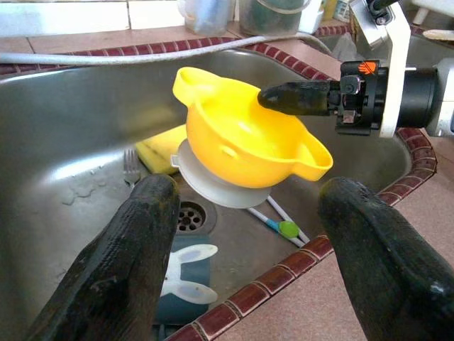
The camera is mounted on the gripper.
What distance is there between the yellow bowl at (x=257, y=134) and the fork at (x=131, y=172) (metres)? 0.23
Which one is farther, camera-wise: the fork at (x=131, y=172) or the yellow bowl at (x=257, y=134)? fork
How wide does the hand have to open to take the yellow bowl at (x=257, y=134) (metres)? 0.12
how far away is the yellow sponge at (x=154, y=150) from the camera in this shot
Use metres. 0.43
